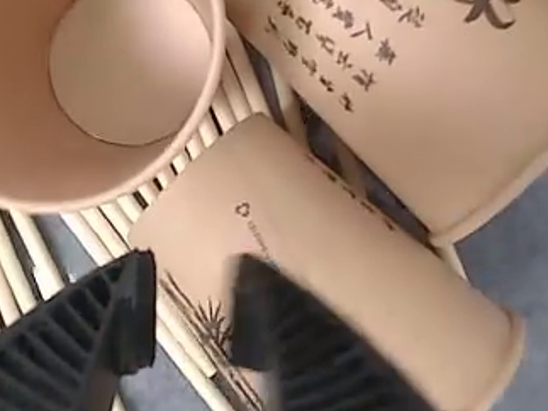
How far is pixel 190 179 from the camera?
18.8 centimetres

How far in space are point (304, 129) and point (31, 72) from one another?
8.7 centimetres

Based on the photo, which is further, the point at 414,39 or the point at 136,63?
the point at 136,63

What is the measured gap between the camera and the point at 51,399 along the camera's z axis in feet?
0.313

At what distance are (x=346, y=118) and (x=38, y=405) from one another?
12.0 centimetres

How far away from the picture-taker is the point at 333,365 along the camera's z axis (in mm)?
105

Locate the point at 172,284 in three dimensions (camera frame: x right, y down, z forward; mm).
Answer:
(-26, 20, 198)

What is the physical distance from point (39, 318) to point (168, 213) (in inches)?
3.21

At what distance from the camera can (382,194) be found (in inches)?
9.67

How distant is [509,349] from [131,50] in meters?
0.143

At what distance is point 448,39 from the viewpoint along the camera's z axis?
17.6 cm

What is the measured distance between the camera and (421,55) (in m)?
0.177

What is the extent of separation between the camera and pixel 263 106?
0.244m

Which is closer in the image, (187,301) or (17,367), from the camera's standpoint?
(17,367)

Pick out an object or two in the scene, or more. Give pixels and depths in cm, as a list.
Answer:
- paper cup [352,289]: 18.3 cm
- upright cup [55,24]: 23.9 cm

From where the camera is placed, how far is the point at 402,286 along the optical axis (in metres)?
0.187

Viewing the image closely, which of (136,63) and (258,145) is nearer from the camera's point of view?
(258,145)

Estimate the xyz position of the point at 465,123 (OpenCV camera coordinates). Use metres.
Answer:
(0.043, -0.019, 0.176)
